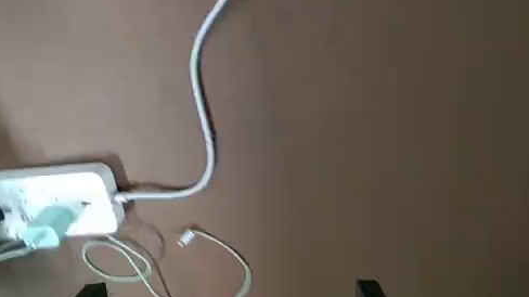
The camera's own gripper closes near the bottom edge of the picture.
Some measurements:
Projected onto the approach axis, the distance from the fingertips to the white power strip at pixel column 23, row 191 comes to 34.8 centimetres.
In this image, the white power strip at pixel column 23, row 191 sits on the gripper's left.
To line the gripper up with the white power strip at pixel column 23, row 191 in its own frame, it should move 28.1 centimetres left and 5.1 centimetres down.
